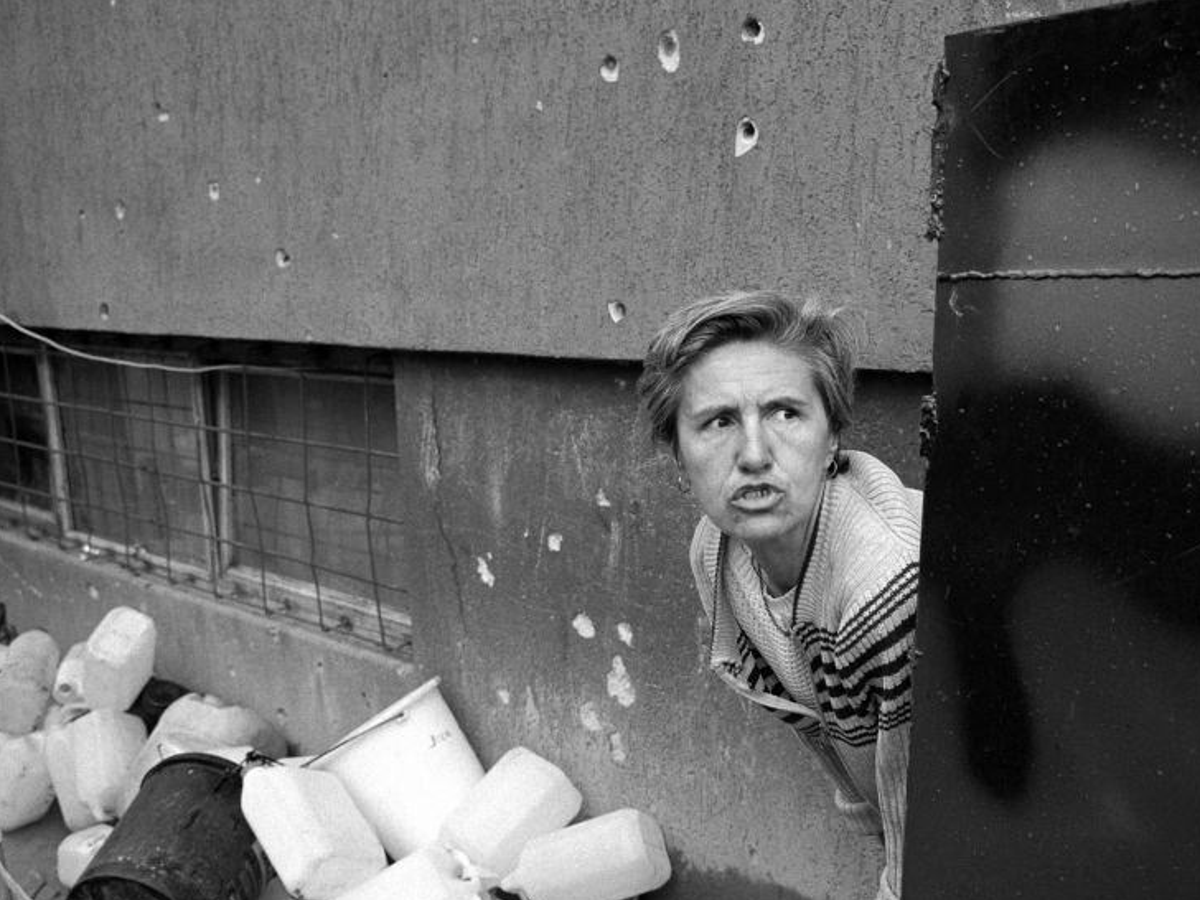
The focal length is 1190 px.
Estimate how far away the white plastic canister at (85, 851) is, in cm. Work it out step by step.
Edges: (109, 825), (63, 889)
Actual size ~ 27.3 cm
Size in pixels = sqrt((109 - 63)**2 + (889 - 825)**2) = 79 px
Depth = focal length * actual size / size in pixels = 1190 * 27.3 / 79 = 411.2 cm
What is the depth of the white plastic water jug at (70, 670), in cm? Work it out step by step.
Edges: (72, 645), (71, 706)
Actual size ~ 24.7 cm
Size in pixels = sqrt((72 - 71)**2 + (706 - 645)**2) = 61 px
Depth = focal length * actual size / size in pixels = 1190 * 24.7 / 61 = 481.9 cm
